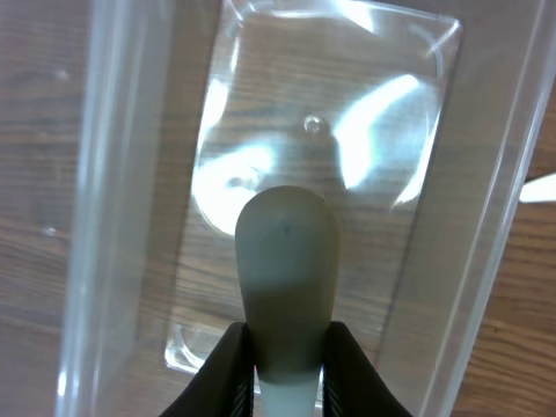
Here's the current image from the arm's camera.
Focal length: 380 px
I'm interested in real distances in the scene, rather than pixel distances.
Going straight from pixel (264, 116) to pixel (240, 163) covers 3.7 cm.
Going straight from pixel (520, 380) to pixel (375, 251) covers 14.0 cm.
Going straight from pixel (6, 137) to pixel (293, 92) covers 22.3 cm.
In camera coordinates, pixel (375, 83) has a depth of 24.8 cm.
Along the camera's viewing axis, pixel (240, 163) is 26.8 cm out.
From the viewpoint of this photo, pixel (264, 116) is 26.1 cm away.
